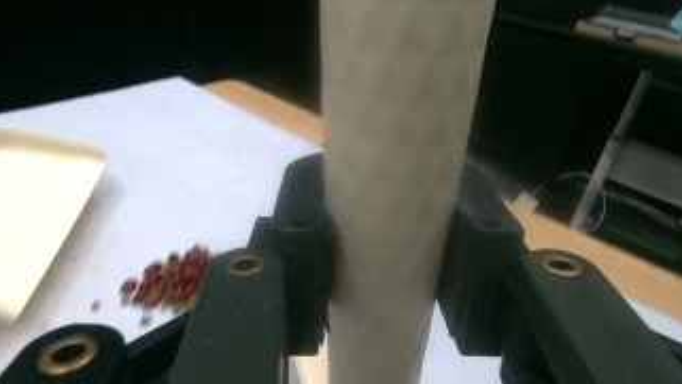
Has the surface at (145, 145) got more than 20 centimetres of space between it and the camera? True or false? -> true
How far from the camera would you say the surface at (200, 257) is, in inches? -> 13.6
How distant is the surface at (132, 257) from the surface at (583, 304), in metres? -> 0.334
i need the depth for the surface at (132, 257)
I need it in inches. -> 13.3
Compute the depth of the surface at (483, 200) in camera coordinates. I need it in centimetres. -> 8.5
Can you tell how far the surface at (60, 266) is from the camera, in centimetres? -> 32.3
